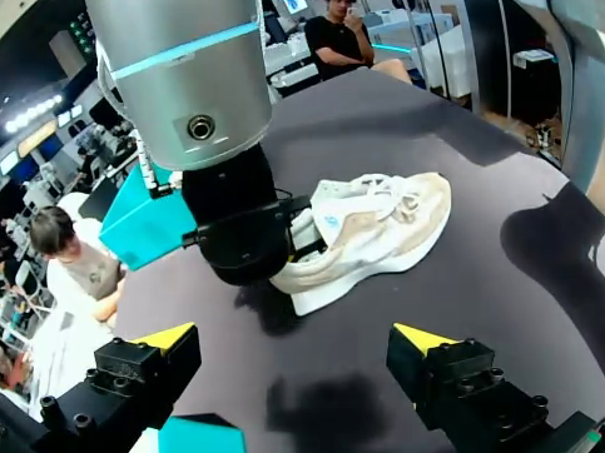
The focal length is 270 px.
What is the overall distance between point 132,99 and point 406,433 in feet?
1.183

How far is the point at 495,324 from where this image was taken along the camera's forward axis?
0.764 feet

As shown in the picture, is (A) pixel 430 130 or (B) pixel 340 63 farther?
(B) pixel 340 63

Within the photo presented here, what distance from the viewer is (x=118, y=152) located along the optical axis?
1956 millimetres

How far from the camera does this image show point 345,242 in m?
0.288

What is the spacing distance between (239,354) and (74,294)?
1.092 metres

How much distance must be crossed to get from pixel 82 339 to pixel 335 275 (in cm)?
141.2

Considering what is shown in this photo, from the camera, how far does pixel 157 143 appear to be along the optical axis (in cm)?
13.4

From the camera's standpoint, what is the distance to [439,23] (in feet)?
5.579

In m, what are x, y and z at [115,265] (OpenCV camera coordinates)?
(-0.976, 0.207, 1.130)

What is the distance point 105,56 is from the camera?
94 millimetres

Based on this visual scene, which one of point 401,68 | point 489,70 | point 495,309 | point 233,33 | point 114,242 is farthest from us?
point 489,70

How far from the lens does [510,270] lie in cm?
26.3

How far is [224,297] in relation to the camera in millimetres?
417

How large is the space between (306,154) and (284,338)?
0.440 meters

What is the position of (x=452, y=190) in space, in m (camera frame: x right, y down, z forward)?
(0.249, -0.059, 0.386)

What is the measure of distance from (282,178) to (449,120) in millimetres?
419

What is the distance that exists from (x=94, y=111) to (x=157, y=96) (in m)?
6.619

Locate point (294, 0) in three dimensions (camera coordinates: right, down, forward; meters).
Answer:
(-0.112, -4.549, 3.889)

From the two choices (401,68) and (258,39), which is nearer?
(258,39)

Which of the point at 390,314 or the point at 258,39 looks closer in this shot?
the point at 258,39

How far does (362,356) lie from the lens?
0.279 metres

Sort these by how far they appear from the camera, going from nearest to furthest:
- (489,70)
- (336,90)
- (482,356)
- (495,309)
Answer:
(482,356), (495,309), (336,90), (489,70)
